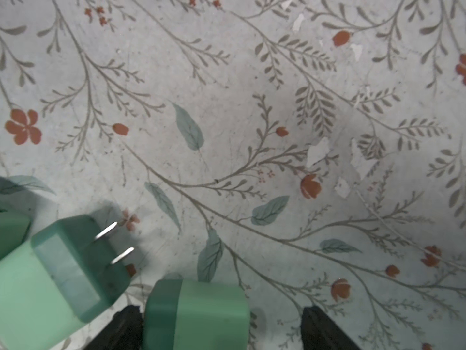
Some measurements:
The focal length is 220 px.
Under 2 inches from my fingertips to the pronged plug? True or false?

False.

